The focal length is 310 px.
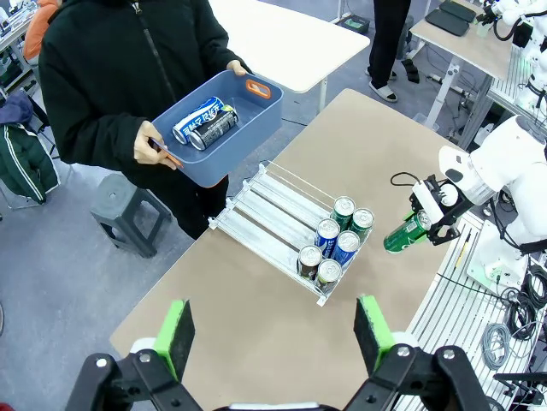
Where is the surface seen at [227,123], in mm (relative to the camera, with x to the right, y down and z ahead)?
(-114, -201, 720)

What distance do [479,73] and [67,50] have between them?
3614 millimetres

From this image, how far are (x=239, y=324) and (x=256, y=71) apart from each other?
0.988 m

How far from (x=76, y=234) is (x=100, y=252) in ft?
0.909

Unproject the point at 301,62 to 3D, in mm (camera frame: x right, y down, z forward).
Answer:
(115, -628, 1234)

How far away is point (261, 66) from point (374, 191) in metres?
0.740

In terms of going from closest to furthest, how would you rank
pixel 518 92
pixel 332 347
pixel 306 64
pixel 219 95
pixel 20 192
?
pixel 332 347
pixel 219 95
pixel 306 64
pixel 518 92
pixel 20 192

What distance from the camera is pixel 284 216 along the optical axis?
857 mm

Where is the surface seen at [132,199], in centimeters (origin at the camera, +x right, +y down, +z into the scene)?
(-74.1, -4.1, 148.1)

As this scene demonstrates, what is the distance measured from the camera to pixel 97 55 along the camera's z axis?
21.39 inches

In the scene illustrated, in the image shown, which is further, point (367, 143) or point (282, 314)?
point (367, 143)

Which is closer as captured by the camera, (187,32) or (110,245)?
(187,32)

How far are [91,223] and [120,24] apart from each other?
1.716 metres

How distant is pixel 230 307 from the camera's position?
0.742 m

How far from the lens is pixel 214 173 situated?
67.7cm

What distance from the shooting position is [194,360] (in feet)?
2.220

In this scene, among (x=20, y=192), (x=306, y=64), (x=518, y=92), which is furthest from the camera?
(x=20, y=192)

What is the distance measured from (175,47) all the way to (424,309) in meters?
1.021

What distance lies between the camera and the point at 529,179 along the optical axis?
15.58 inches

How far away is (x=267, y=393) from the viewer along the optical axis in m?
0.635

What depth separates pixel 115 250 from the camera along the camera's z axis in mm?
1786

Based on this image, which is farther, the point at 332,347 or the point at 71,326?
the point at 71,326

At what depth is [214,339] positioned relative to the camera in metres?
0.702
